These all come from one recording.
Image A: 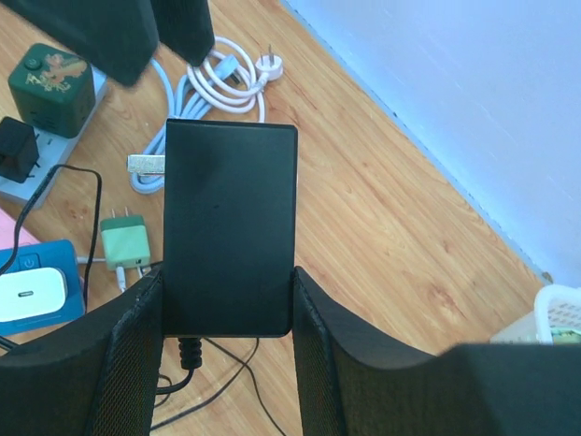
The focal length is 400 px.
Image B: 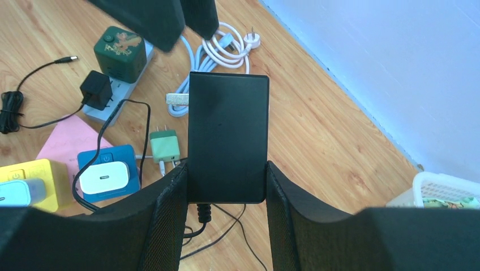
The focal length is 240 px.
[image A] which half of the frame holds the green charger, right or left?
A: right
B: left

B

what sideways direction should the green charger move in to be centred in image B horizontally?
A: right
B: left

A

